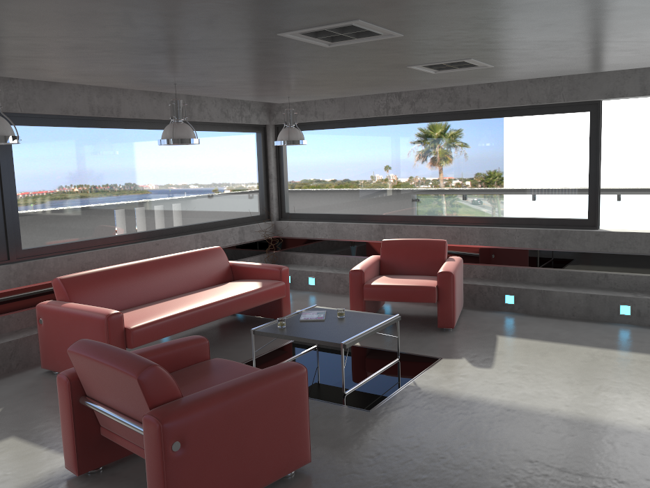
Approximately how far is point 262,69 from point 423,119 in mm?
3713

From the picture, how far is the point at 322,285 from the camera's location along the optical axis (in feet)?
29.2

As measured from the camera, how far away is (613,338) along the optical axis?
624 centimetres

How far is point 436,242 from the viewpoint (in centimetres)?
745

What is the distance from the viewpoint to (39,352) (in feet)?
20.0

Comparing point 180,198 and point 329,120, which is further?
point 329,120

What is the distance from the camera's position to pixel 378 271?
7.55 m

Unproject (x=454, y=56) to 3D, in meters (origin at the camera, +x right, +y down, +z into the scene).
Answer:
(0.99, -1.44, 4.71)

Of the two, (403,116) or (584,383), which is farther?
(403,116)

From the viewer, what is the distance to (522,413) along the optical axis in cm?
451

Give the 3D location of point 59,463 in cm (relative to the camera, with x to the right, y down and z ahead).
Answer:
(-171, 142, 401)

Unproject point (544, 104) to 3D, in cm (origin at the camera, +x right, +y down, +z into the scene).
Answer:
(264, -167, 739)

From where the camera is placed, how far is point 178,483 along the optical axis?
10.2 feet

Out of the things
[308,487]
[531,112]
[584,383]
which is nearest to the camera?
[308,487]

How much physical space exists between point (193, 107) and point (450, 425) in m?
5.52

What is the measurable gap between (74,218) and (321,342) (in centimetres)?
348

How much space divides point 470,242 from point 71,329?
4901 millimetres

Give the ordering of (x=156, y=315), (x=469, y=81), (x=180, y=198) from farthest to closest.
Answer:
(x=180, y=198) → (x=469, y=81) → (x=156, y=315)

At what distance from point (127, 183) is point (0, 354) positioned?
2530 mm

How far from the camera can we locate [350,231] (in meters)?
8.97

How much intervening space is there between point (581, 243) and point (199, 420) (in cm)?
557

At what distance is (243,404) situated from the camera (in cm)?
336

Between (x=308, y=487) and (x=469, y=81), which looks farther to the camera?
(x=469, y=81)
